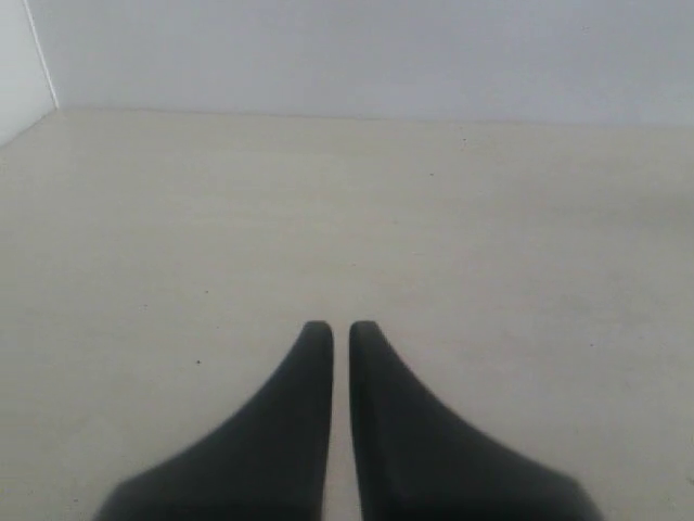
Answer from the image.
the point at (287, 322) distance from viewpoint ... 15.0 inches
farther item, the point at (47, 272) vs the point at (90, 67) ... the point at (90, 67)
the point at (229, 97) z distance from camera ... 26.8 inches
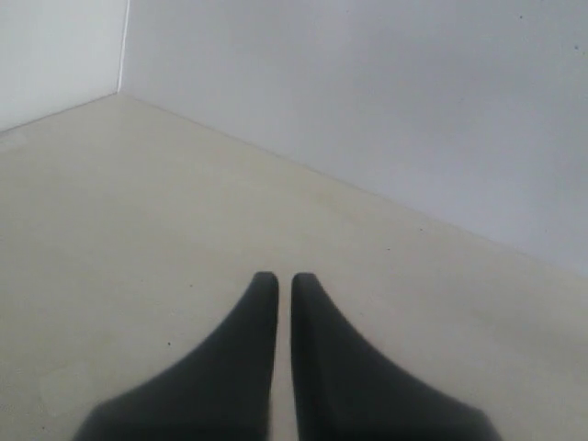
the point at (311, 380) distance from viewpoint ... 2.6 inches
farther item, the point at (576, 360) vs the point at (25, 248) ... the point at (576, 360)
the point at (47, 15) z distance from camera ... 22.0 inches
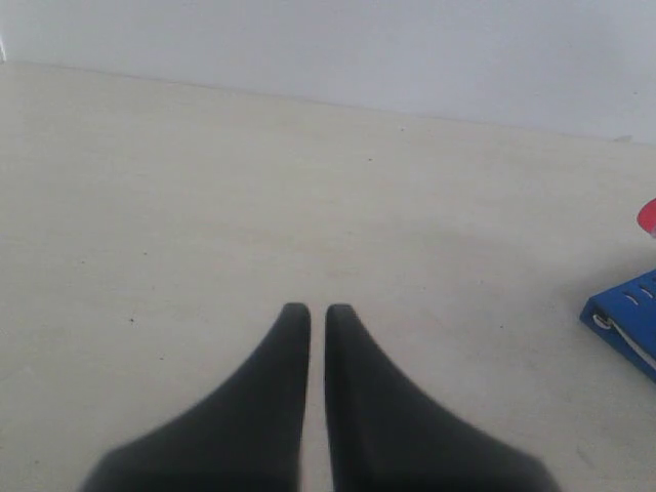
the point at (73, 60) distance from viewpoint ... 26.3 inches
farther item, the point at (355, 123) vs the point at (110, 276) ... the point at (355, 123)
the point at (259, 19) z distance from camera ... 24.1 inches
